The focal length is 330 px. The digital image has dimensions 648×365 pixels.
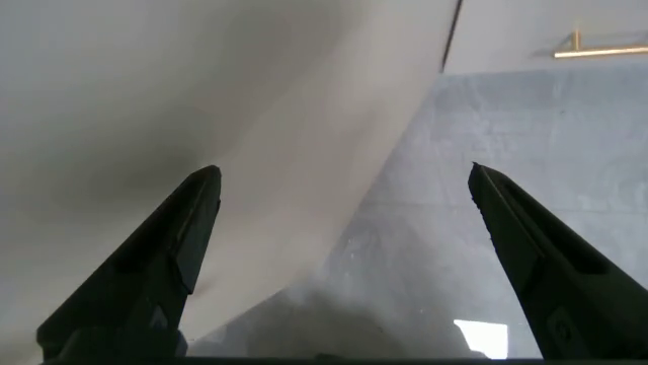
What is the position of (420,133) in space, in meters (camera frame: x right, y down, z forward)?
(0.208, -0.103, 0.702)

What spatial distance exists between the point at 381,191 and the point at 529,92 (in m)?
0.36

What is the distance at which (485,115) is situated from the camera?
26.74 inches

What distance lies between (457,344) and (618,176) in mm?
435

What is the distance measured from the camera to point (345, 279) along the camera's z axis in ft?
2.27

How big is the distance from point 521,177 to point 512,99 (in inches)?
6.38

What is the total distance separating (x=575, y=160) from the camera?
63.1cm

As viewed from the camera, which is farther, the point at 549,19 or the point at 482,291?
the point at 482,291

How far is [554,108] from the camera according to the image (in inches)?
25.70

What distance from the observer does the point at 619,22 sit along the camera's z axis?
0.44m

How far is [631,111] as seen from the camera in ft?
2.05

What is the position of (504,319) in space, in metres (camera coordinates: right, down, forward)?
(0.335, 0.254, 0.604)

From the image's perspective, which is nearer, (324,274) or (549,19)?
(549,19)

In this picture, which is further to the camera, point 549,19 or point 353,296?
point 353,296

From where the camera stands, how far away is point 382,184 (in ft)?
2.32

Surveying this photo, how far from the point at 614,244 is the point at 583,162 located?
0.515 ft

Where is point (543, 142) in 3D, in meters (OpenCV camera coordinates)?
(0.435, -0.078, 0.648)

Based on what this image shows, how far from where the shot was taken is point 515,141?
25.93 inches

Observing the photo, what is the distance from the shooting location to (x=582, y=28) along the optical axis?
462 millimetres

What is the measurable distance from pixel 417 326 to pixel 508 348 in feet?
0.53

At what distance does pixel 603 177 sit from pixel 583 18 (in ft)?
1.08
